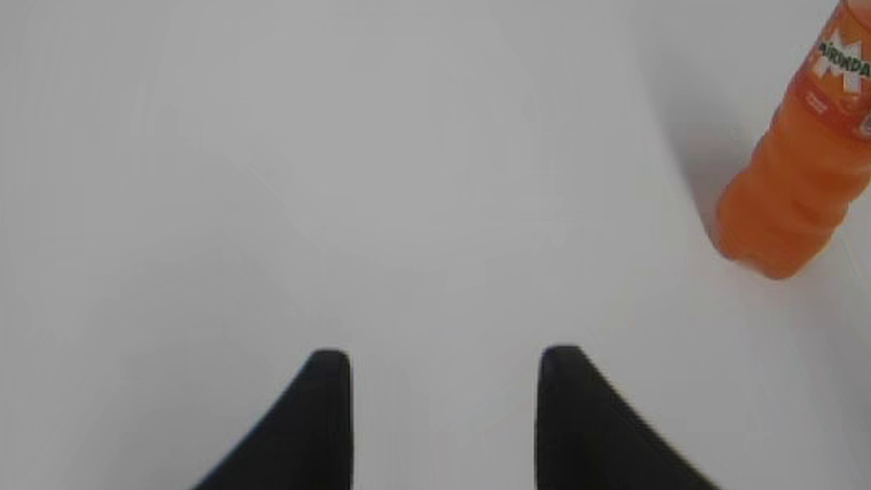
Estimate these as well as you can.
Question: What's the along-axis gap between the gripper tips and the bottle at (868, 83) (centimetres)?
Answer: For the fingertips to be even with the bottle at (868, 83), the arm must advance 25.3 centimetres.

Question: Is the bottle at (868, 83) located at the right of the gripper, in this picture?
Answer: yes

